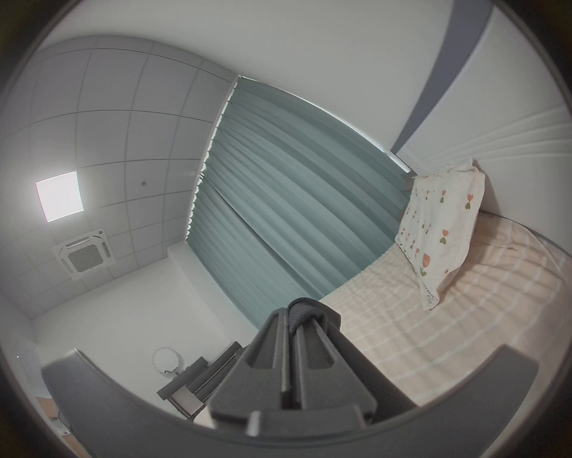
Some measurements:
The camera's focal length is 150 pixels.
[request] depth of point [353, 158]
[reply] 122.6 centimetres
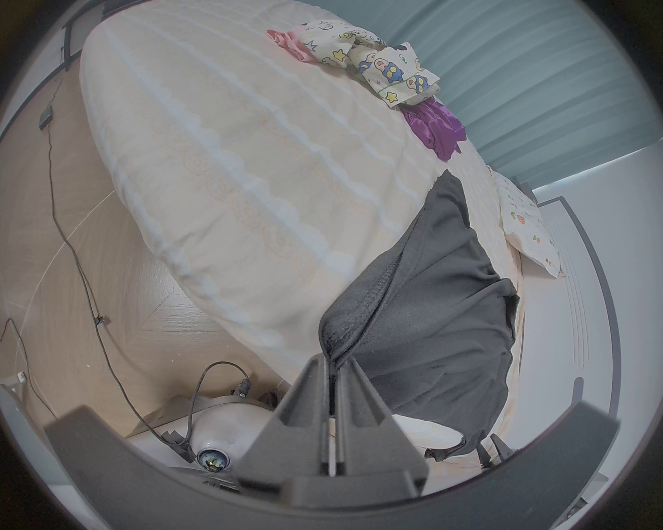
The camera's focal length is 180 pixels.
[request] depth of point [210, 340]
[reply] 40.8 centimetres
